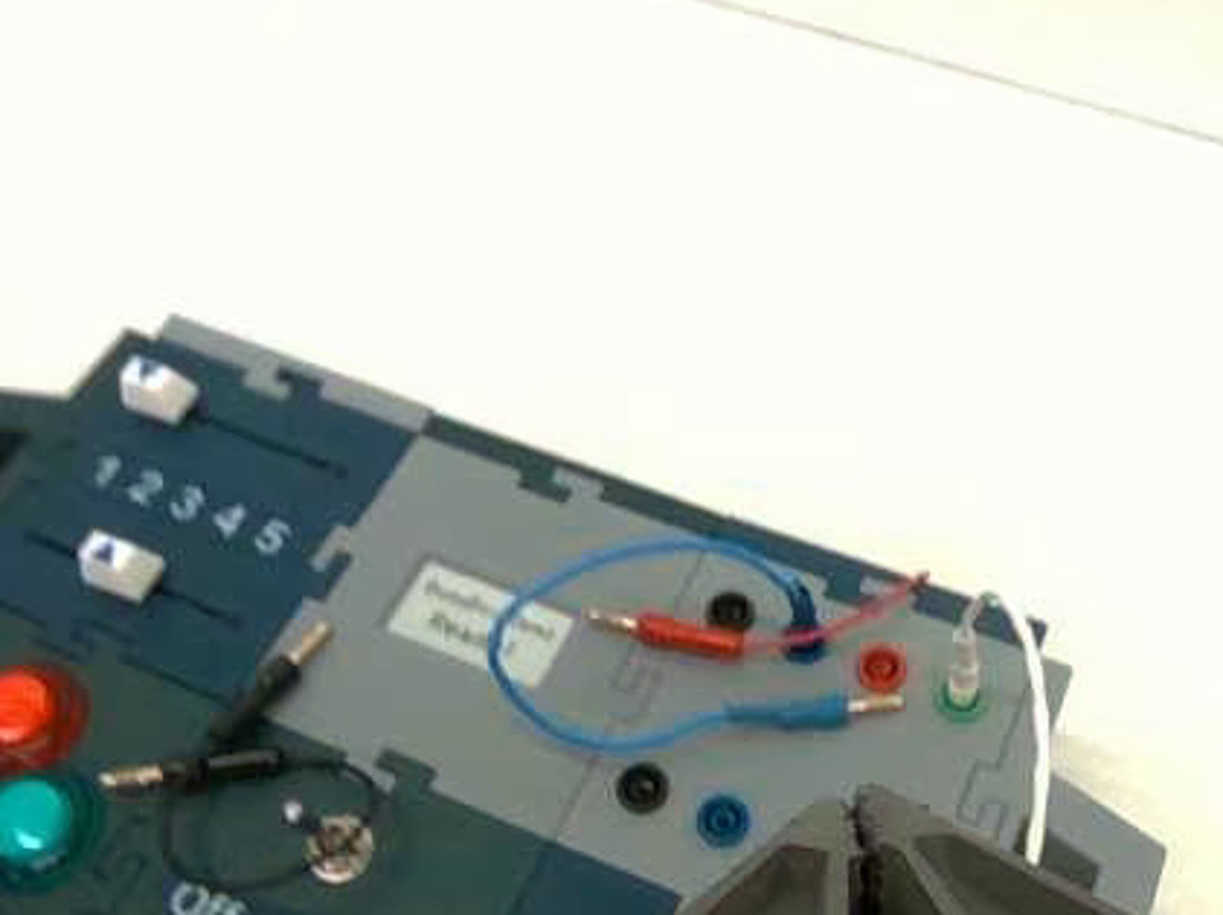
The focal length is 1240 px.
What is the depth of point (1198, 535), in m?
0.456
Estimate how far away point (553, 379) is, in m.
0.494
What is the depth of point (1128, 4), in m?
0.520
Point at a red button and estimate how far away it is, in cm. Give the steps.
Location: (24, 713)
Opposite edges: (24, 666), (24, 771)
Size in pixels = 771 − 666 = 105 px
Real size ≈ 2.8 cm
Distance from the camera = focal length × real size ÷ size in pixels = 1240 × 2.8 ÷ 105 = 33.1 cm
